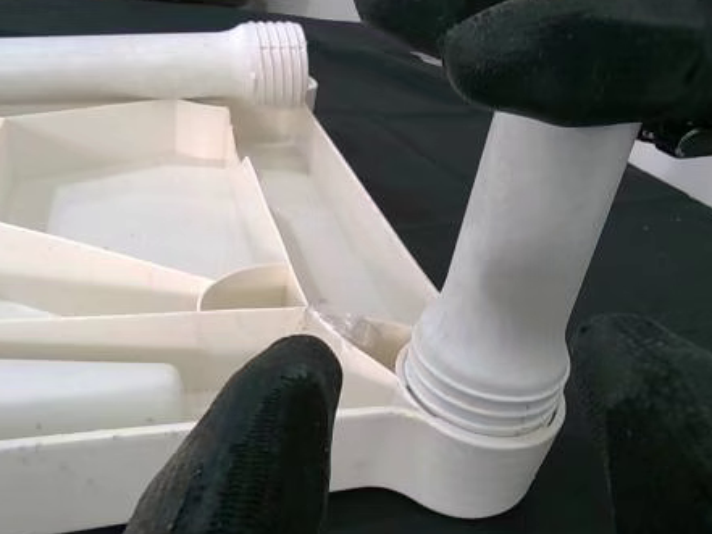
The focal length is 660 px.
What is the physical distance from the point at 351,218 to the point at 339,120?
0.747 feet

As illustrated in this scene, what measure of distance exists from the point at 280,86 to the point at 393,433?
0.251m

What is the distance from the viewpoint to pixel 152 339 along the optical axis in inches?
8.49

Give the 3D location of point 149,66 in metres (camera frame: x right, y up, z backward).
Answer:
(-0.117, 0.114, -0.396)

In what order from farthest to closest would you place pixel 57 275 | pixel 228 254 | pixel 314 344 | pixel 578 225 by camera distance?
pixel 228 254
pixel 57 275
pixel 578 225
pixel 314 344

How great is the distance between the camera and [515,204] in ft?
0.598

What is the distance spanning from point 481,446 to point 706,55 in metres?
0.130

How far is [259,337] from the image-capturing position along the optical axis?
0.227 m

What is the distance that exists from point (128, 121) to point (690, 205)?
0.432 m

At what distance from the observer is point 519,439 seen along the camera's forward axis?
0.212 meters

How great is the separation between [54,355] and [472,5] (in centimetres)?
15.8

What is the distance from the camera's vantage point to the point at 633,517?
0.073 metres

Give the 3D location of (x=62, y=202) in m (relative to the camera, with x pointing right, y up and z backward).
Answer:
(-0.147, 0.032, -0.352)

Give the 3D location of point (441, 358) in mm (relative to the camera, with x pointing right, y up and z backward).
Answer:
(27, -29, -214)

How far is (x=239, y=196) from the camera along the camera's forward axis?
37.3 cm

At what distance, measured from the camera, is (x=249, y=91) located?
0.404 m

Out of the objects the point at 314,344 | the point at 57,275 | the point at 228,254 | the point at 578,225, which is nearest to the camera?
the point at 314,344

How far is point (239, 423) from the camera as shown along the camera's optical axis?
2.88 inches

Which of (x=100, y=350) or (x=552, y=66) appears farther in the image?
(x=100, y=350)

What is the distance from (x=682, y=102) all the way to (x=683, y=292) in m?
0.305

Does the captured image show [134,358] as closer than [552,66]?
No

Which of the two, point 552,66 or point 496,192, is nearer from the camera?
point 552,66

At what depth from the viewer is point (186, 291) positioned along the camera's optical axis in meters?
0.234
